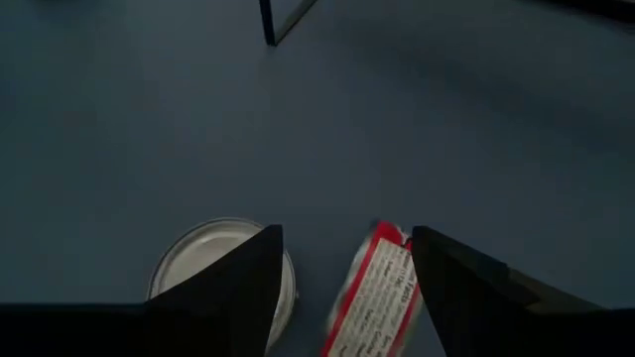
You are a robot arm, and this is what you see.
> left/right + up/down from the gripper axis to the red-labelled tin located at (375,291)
right by 13 millimeters and down by 36 millimeters
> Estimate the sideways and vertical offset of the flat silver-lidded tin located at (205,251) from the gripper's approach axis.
left by 81 millimeters and down by 56 millimeters
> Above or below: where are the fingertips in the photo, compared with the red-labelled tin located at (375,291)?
above
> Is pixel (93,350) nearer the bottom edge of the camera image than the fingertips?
yes
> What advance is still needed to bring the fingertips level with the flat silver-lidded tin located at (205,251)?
roughly 75 millimeters
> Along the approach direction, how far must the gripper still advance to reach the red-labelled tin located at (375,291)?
roughly 15 millimeters
